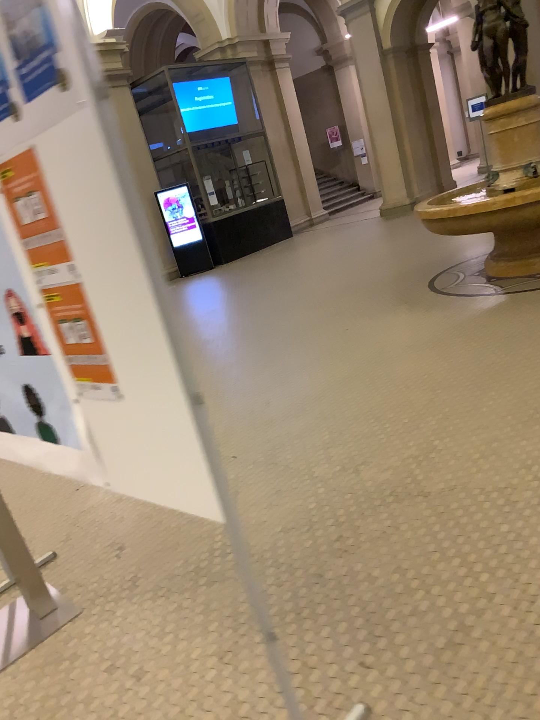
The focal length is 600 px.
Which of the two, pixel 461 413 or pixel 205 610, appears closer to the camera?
pixel 205 610

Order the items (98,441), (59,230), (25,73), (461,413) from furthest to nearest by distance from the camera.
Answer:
(461,413), (98,441), (59,230), (25,73)

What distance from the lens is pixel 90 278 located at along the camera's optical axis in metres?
1.31

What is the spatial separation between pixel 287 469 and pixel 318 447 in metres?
0.26

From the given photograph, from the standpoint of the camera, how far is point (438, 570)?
207cm

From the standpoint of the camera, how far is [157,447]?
54.8 inches

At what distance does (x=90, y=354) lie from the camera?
4.76 ft

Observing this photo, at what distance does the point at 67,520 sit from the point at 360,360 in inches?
91.5

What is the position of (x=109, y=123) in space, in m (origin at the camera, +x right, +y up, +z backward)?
(-0.30, 0.43, -1.12)

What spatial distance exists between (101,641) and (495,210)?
14.3ft

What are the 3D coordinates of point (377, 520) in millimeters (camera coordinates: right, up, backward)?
(447, -694, -2467)

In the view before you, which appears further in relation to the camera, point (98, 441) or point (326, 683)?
point (326, 683)

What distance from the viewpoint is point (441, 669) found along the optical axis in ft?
5.55

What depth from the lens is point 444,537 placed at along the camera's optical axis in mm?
2242

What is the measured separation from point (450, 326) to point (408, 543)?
2.69 metres

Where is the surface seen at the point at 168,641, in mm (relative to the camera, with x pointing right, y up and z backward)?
(-352, -1020, -2107)

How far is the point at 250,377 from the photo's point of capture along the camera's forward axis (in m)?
4.68

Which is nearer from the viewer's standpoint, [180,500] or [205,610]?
[180,500]

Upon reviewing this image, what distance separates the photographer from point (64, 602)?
249 centimetres

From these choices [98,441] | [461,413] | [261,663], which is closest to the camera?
[98,441]

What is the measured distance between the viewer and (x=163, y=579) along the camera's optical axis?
2461 millimetres

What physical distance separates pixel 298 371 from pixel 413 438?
1611mm

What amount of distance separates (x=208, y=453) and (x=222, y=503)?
0.41 ft
